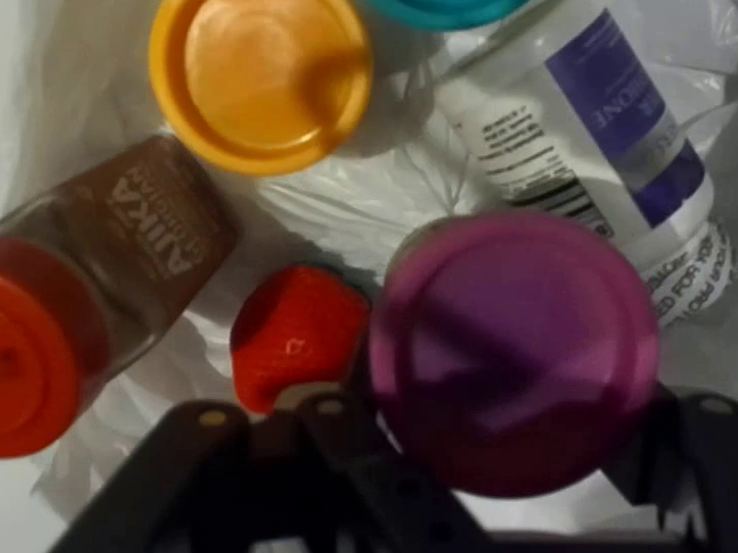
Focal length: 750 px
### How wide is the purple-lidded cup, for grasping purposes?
5.1 centimeters

